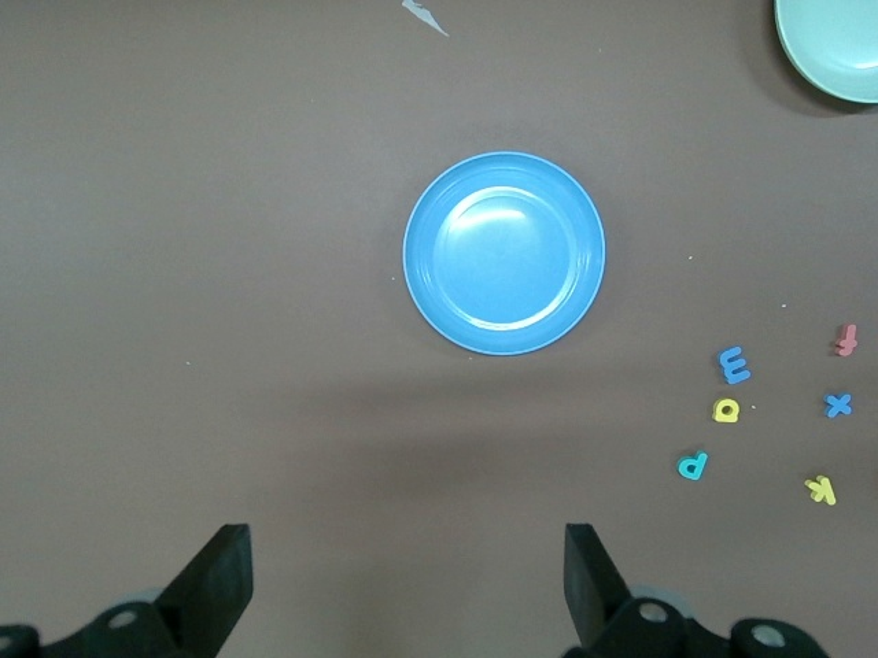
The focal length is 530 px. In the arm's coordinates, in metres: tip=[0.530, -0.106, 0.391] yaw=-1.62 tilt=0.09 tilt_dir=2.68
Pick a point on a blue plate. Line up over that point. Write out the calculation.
Blue plate: at (504, 247)
Spot straight below the gripper: (446, 333)
Offset right in the picture ~ 0.059 m
Offset up in the picture ~ 0.085 m
Picture right, in the arm's axes = (cos(yaw), sin(yaw)) = (cos(-1.62), sin(-1.62)) = (-0.049, -0.999)
Picture up, in the arm's axes = (-sin(yaw), cos(yaw)) = (0.999, -0.049)
Move = offset right * picture right + offset up * picture up = 0.059 * (-0.049, -0.999) + 0.085 * (0.999, -0.049) = (0.082, -0.063) m
Target = tip + move = (0.530, -0.106) + (0.082, -0.063) = (0.612, -0.169) m
Distance to move = sqrt(0.082**2 + (-0.063)**2) = 0.103 m
Already lined up (within 0.02 m)? 0.103 >= 0.02, so no
